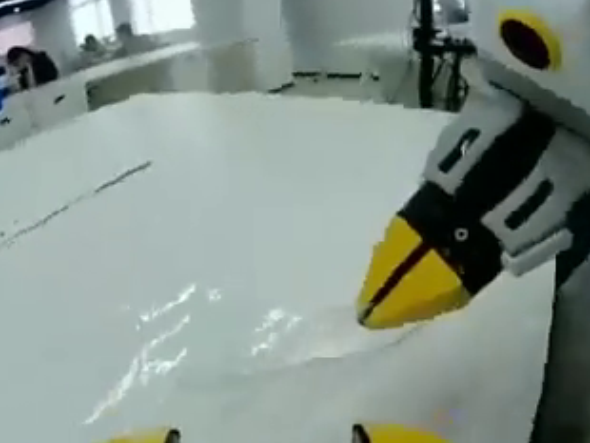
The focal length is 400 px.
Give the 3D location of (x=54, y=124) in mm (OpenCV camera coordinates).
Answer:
(-1451, -617, 2095)

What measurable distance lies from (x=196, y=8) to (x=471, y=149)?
16.405 feet

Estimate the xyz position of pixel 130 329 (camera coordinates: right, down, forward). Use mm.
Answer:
(-129, 85, 291)

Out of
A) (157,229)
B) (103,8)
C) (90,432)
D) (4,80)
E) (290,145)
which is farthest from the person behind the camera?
(103,8)

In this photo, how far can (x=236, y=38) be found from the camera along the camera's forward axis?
3.995m

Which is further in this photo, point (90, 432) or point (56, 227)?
point (56, 227)

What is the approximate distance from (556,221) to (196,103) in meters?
0.973

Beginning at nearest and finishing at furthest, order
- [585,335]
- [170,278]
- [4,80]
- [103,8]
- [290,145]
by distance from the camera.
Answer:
[585,335] → [170,278] → [290,145] → [4,80] → [103,8]

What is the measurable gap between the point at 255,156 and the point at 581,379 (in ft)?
1.673

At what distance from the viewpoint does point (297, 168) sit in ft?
1.798

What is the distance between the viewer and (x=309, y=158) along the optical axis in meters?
0.577

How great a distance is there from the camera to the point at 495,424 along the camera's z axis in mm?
200

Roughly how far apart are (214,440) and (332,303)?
0.143m

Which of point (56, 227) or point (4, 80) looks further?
point (4, 80)

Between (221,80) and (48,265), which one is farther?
(221,80)

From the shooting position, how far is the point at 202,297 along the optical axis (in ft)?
1.061

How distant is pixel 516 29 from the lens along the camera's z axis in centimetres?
12.2

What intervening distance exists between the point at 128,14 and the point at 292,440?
21.229 feet

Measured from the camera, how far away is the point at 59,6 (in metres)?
4.886

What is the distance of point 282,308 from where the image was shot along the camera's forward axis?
30.8cm

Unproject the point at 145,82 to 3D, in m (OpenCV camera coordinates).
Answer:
(-1.221, -1.176, 3.060)

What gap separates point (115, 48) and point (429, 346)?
546.2 centimetres

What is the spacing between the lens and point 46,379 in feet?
0.794
